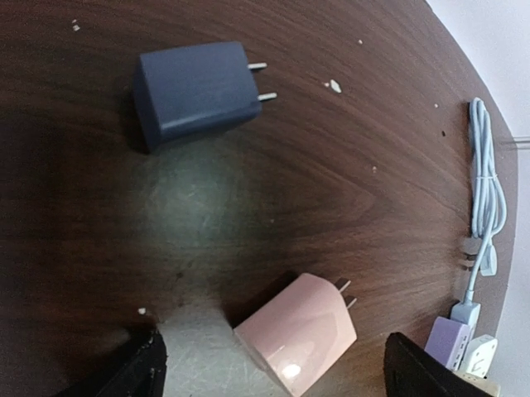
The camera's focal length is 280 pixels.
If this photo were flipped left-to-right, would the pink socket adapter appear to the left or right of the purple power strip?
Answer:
Right
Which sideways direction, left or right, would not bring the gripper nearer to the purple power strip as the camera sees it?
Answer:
Left
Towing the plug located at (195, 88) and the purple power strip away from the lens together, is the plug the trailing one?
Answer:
Yes
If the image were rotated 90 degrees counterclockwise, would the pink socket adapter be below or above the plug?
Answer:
Above
